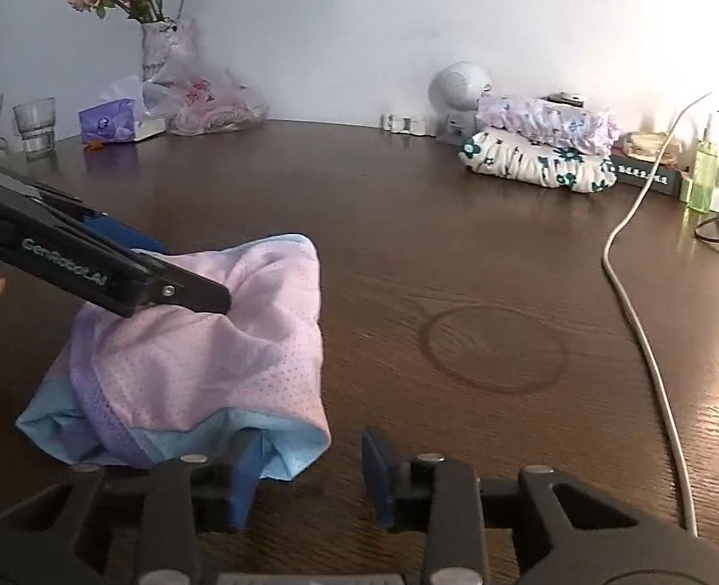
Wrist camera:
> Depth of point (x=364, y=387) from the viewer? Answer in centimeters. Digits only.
21.7
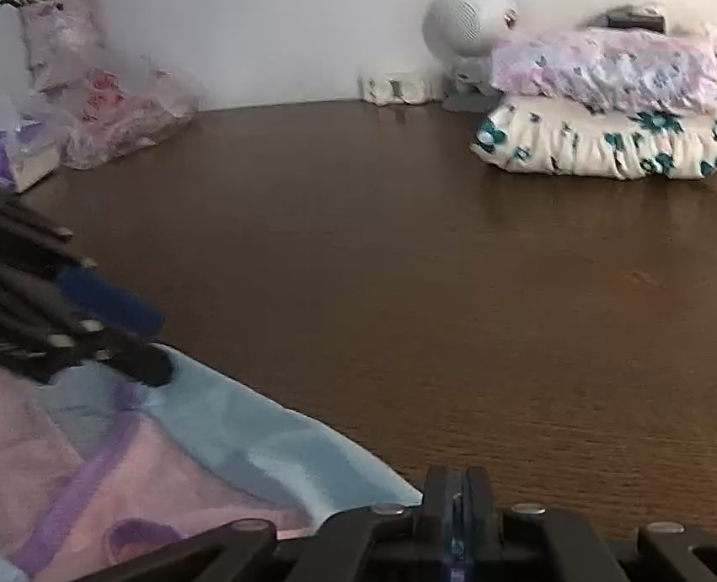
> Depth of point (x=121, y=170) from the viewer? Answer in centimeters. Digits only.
67.3
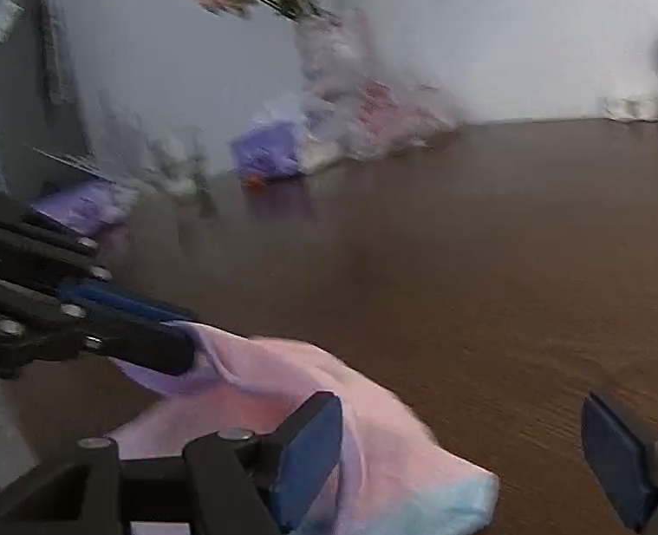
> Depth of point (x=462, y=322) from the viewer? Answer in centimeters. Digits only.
36.6
